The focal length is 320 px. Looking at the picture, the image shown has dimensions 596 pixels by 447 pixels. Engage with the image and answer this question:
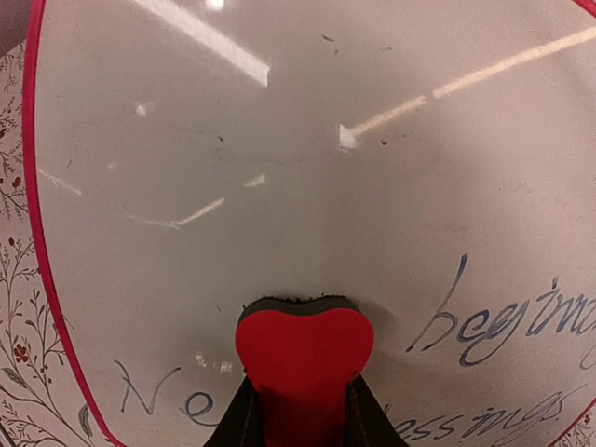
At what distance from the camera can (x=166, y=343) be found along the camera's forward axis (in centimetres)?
10.7

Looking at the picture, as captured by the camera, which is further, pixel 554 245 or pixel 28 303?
pixel 28 303

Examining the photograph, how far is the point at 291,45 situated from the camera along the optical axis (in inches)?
2.79

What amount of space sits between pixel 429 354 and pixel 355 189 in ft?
0.24

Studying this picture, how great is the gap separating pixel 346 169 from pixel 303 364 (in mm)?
53

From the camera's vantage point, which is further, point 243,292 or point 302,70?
point 243,292

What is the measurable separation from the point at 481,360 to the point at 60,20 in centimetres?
20.0

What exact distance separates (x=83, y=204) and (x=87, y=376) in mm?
95

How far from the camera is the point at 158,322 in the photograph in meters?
0.10

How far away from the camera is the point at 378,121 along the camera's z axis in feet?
0.26

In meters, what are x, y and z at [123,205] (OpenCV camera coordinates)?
(-0.054, -0.005, 0.087)

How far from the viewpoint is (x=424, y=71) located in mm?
72

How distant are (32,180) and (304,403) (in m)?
0.11

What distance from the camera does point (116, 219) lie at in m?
0.09

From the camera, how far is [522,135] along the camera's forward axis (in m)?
0.08

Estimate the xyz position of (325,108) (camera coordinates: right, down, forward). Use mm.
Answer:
(6, -29, 77)

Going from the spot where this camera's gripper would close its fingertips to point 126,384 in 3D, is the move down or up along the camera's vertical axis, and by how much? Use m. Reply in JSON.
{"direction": "down", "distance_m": 0.023}

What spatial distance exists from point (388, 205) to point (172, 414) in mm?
137

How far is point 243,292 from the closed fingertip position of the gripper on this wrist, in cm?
3.6

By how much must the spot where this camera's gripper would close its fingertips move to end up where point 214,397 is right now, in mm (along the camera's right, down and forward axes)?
(-38, 22, 26)

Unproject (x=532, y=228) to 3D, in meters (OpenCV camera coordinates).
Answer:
(0.080, 0.002, 0.089)

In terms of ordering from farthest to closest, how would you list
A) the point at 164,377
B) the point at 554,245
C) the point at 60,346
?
1. the point at 60,346
2. the point at 164,377
3. the point at 554,245

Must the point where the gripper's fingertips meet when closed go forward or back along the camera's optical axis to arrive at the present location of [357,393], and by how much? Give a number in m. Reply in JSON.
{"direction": "back", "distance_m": 0.018}

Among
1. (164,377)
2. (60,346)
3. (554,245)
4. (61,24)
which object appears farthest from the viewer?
(60,346)

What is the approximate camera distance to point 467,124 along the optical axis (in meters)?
0.08

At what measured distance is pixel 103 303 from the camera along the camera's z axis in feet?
0.33

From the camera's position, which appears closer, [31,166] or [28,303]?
[31,166]
